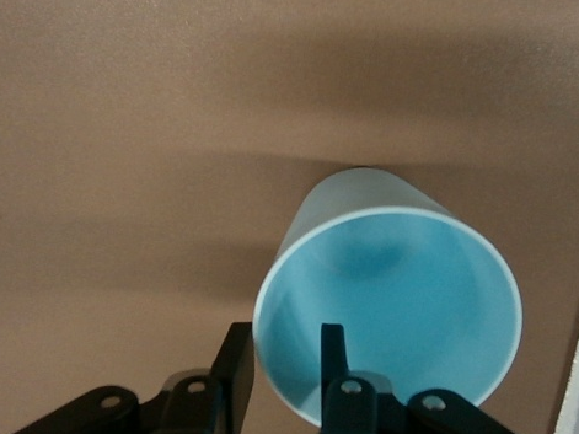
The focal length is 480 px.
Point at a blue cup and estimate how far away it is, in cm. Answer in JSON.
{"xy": [375, 258], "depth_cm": 21.6}
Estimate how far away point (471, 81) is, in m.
0.196
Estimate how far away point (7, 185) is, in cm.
20.7
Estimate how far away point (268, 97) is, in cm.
19.7
